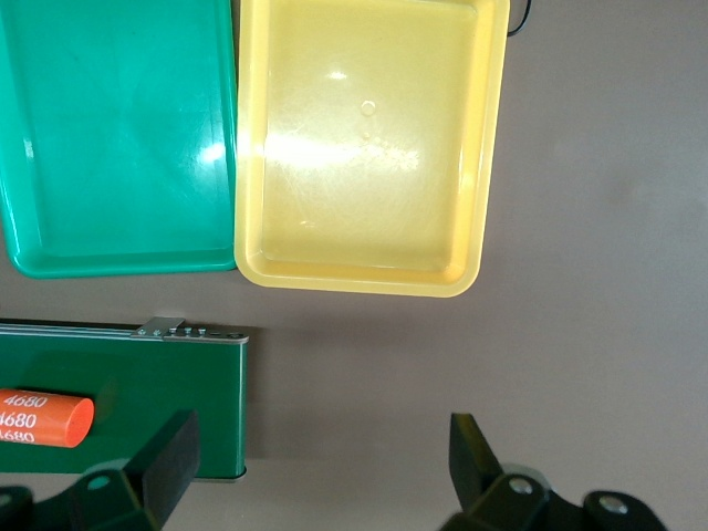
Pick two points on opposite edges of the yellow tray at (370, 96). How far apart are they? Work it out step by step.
True span ≈ 26.6 cm
Edge pixels: (236, 140), (493, 149)
Span in pixels = √((493 - 236)² + (149 - 140)²) = 257 px
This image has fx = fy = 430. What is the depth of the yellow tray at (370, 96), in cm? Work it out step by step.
Distance from the camera = focal length · true span / span in pixels = 430 · 26.6 / 257 = 44.5 cm
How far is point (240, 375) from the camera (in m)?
0.44
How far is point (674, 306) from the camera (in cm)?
51.6
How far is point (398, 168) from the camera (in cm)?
47.2
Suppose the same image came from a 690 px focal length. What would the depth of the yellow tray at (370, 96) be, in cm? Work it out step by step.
Distance from the camera = focal length · true span / span in pixels = 690 · 26.6 / 257 = 71.4 cm
